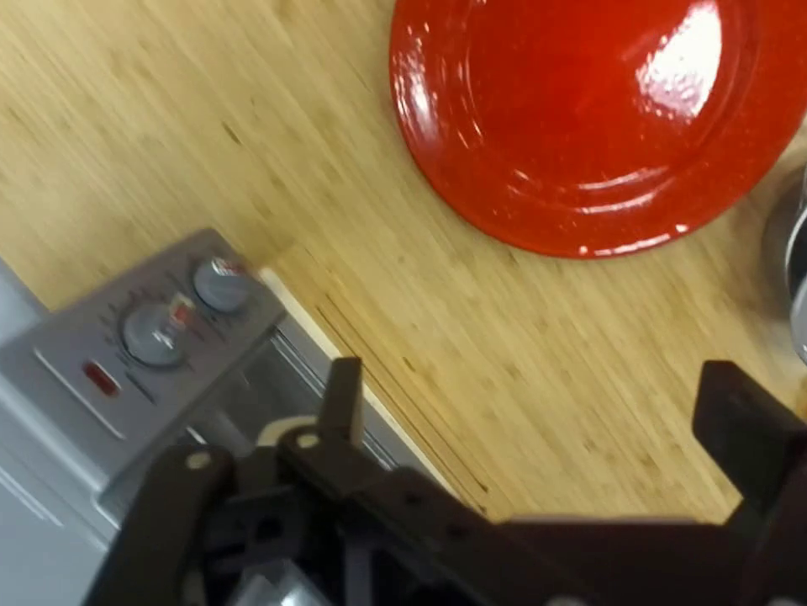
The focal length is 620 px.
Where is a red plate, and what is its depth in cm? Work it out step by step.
Location: (600, 114)
Opposite edges: (401, 128), (796, 128)
Apparent size = 796 - 401 = 395 px
Real size ≈ 24.5 cm
Distance from the camera = focal length × real size / apparent size = 620 × 24.5 / 395 = 38.5 cm
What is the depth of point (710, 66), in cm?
38.7
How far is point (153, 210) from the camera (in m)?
0.50
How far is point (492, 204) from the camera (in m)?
0.43
